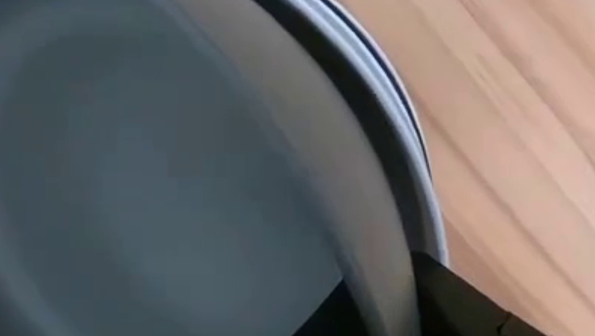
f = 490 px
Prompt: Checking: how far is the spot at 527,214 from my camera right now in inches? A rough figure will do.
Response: Looking through the camera, the spot at 527,214 is about 8 inches away.

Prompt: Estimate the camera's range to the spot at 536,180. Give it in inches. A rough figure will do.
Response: The spot at 536,180 sits 8 inches from the camera.

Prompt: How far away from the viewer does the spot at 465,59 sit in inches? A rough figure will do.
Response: The distance between the lens and the spot at 465,59 is 8 inches.

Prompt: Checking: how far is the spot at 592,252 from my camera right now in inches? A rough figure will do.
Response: The distance from the camera to the spot at 592,252 is 8 inches.

